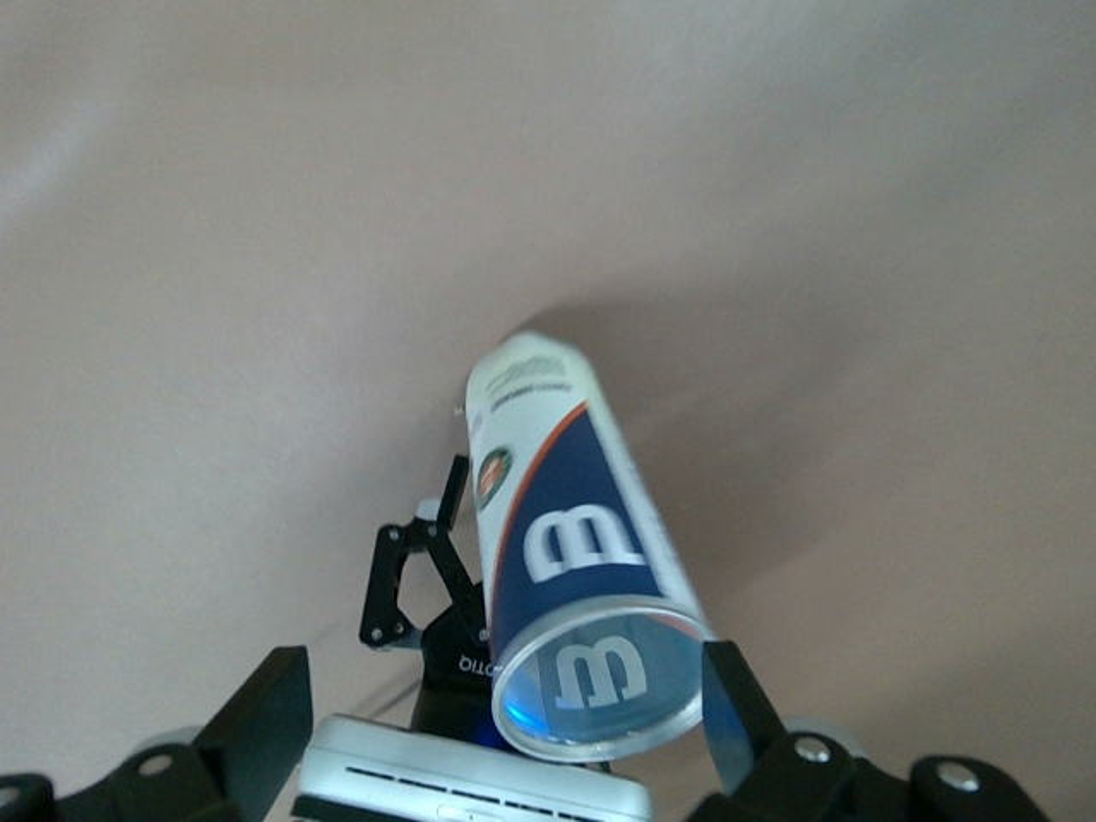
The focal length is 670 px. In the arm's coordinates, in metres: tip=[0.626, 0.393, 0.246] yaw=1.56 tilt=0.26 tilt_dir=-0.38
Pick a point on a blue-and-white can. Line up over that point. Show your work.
Blue-and-white can: at (595, 620)
Going straight down, the gripper lands at: (511, 638)
Error right in the image ≈ 0.021 m
Error up in the image ≈ -0.003 m
Image right, in the arm's axes = (cos(yaw), sin(yaw)) = (cos(1.56), sin(1.56)) = (0.011, 1.000)
Image up, in the arm's axes = (-sin(yaw), cos(yaw)) = (-1.000, 0.011)
Move = error right × image right + error up × image up = 0.021 × (0.011, 1.000) + (-0.003) × (-1.000, 0.011) = (0.003, 0.021) m
New position = tip + move = (0.626, 0.393) + (0.003, 0.021) = (0.629, 0.414) m
Distance to move = √(0.003² + 0.021²) = 0.021 m
Already lined up (within 0.02 m)? 0.021 ≥ 0.02, so no
